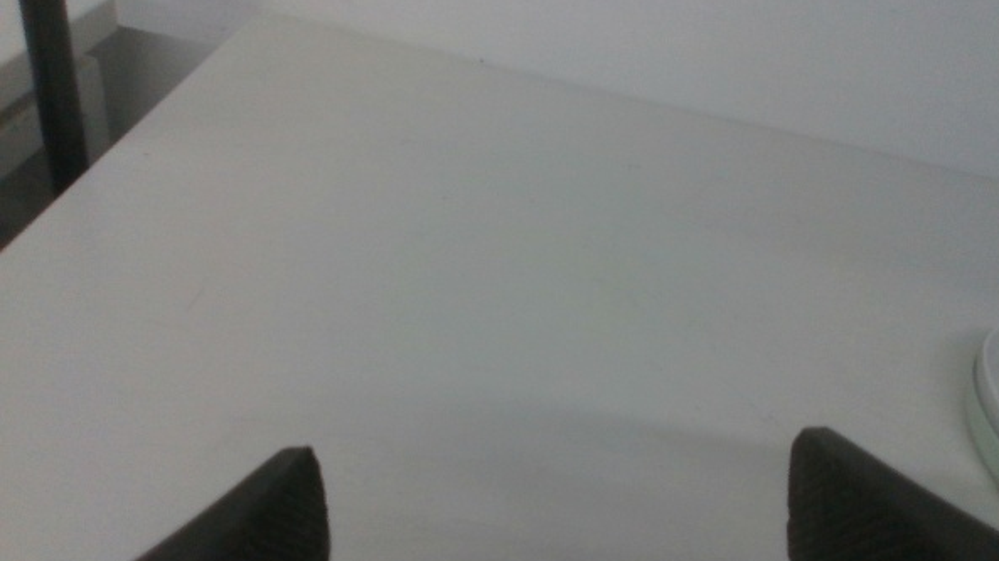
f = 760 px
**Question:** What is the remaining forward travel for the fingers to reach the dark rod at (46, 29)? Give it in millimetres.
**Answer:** 280 millimetres.

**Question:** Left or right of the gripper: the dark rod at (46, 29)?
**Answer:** Left.

